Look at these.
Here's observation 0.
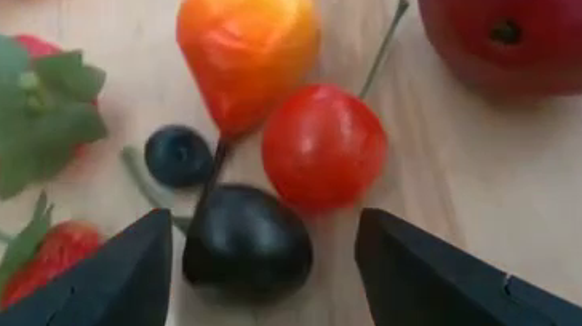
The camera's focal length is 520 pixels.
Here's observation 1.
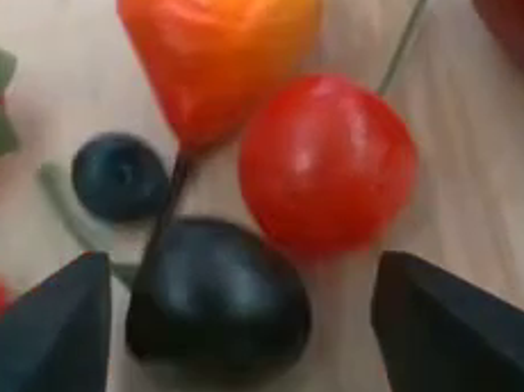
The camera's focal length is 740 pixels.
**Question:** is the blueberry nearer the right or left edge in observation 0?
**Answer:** Left

